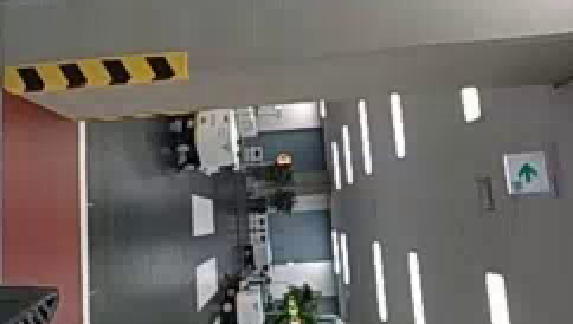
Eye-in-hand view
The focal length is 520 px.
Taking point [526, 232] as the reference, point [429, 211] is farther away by 214 centimeters.
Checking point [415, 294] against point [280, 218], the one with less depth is point [415, 294].
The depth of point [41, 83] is 211 centimeters.
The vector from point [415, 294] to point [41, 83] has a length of 528 centimeters.
